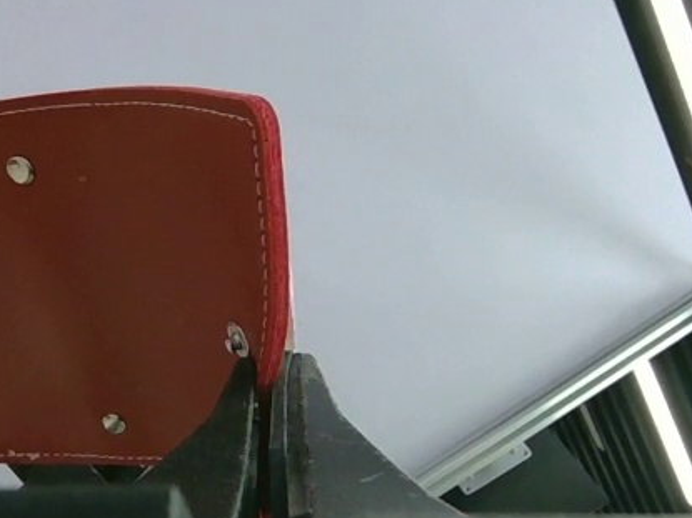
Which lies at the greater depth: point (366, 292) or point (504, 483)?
point (504, 483)
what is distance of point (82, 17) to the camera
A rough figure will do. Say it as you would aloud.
seventy centimetres
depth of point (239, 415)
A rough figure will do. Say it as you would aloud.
eleven centimetres
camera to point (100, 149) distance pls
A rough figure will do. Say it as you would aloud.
fifteen centimetres
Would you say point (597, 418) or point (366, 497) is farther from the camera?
point (597, 418)
